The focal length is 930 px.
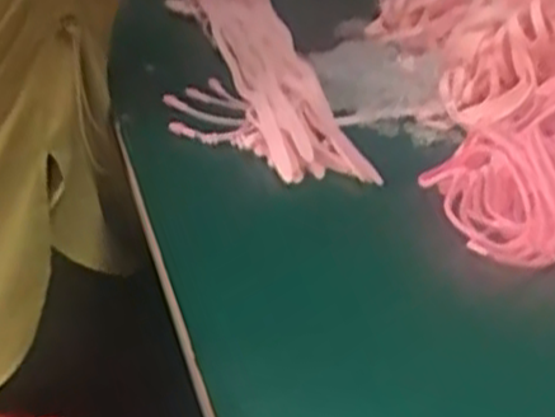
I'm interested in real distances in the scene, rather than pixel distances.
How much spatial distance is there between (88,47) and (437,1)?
38.6 cm

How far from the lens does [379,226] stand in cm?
72.6

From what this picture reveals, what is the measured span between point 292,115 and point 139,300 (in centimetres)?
26.4

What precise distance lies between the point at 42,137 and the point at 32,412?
355mm

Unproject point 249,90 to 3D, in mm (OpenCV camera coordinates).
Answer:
(-27, -113, 905)

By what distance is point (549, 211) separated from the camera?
676 millimetres

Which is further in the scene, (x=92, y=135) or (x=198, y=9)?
(x=198, y=9)

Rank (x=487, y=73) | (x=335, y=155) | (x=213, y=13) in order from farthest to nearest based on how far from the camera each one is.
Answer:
1. (x=213, y=13)
2. (x=487, y=73)
3. (x=335, y=155)

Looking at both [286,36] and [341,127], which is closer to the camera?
[341,127]

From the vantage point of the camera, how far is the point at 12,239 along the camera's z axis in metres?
0.943

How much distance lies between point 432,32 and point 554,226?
0.373 meters

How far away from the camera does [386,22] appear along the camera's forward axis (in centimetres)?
105.2

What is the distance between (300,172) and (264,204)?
5.7cm

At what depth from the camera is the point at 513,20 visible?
2.850ft

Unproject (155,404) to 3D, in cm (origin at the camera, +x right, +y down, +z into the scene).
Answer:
(-14.0, 22.5, 105.7)

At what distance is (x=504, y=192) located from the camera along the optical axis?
0.702 meters

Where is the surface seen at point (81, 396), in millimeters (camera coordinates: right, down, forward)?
(-215, 206, 1014)

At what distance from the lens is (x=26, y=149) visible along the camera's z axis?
2.603 feet

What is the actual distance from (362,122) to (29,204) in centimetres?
32.1

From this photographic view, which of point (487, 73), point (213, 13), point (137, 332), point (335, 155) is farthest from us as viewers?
point (213, 13)

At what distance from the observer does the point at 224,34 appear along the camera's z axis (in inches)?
41.18

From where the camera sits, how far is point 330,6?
44.67 inches
